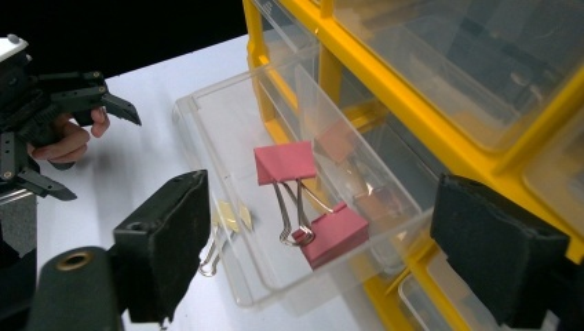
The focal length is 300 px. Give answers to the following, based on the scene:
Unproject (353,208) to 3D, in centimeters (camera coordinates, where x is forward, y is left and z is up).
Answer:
(19.2, -4.0, -2.8)

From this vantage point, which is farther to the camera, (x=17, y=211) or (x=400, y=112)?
(x=17, y=211)

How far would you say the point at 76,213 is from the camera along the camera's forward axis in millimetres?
358

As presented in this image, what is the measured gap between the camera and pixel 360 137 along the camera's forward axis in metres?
0.147

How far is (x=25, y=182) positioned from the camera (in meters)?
0.250

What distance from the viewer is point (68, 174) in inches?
15.41

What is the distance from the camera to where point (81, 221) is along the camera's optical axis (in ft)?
1.152

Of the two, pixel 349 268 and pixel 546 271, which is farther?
pixel 349 268

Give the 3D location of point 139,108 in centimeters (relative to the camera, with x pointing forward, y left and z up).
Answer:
(45.5, 23.1, 8.7)

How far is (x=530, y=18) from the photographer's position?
0.082 meters

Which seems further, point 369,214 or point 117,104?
point 117,104

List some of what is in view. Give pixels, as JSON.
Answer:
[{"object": "clear drawer", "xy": [207, 124]}, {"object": "small yellow clip", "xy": [227, 219]}]

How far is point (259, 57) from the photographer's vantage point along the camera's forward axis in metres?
0.315

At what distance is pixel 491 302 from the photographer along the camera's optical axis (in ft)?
0.231

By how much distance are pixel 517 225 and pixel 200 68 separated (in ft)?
1.690

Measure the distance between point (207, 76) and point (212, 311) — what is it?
35.6 centimetres

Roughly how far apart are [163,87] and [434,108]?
45.3 cm

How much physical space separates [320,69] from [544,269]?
16.5cm
